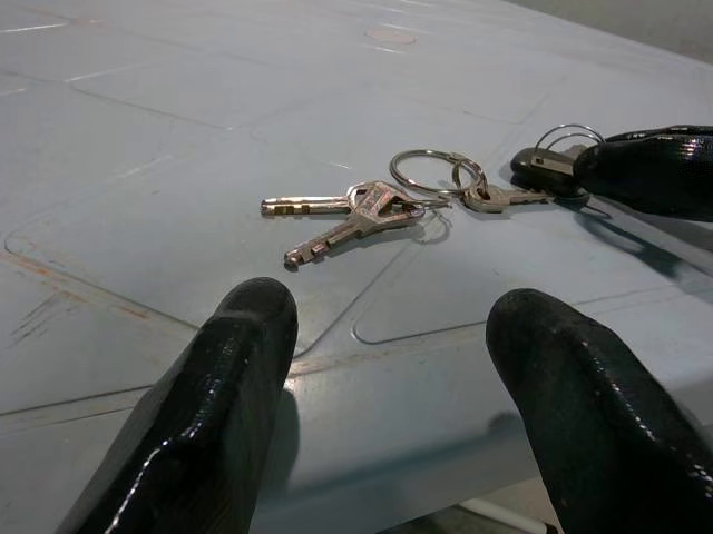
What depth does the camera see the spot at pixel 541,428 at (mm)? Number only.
83
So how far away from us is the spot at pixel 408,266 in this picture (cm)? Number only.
15.6
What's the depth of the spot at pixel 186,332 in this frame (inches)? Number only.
4.8
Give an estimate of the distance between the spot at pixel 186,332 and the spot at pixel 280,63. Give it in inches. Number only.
10.1
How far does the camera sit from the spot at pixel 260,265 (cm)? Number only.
14.7
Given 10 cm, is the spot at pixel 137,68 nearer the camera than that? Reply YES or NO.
NO
